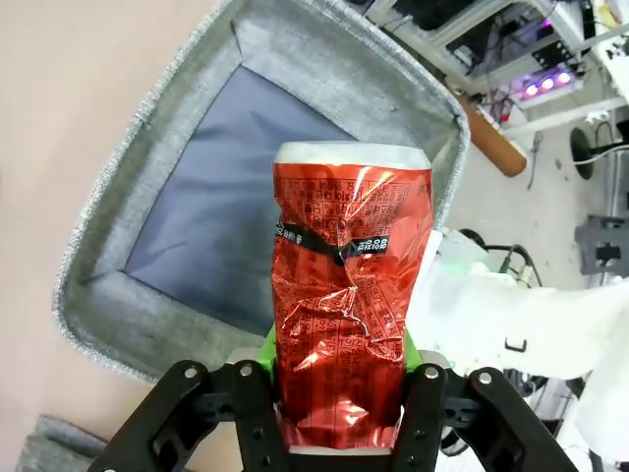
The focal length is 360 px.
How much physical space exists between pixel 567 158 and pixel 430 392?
2372mm

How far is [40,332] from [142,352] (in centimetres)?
11.8

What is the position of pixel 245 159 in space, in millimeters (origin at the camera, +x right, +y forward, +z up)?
(-60, 300, 70)

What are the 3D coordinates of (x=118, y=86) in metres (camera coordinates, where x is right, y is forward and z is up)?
(-0.177, 0.267, 0.140)

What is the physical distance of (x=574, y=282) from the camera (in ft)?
5.953

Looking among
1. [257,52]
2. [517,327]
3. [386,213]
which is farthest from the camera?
[517,327]

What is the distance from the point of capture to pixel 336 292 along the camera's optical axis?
0.101 meters

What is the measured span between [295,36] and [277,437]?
0.309 metres

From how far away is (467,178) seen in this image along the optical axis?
1501 millimetres

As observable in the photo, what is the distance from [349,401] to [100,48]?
350mm

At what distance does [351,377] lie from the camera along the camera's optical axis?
0.107m

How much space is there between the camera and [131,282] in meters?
0.255

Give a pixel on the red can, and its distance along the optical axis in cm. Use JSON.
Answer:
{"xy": [349, 296], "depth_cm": 10.1}

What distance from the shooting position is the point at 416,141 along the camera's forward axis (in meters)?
0.336

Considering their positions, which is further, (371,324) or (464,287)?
(464,287)

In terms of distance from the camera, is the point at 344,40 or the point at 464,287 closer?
the point at 344,40

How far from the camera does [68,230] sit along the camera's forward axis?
251mm

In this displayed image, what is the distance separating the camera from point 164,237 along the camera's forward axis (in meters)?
0.272
